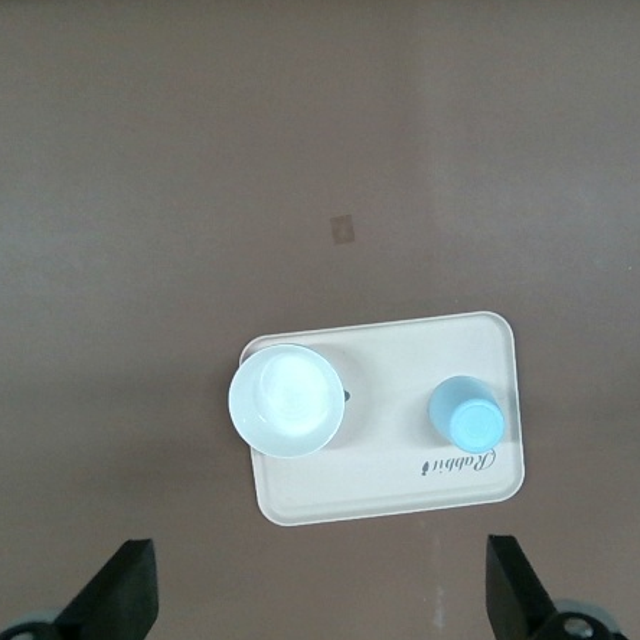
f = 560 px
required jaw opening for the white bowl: 11.8 centimeters.
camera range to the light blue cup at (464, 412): 54.6 centimeters.
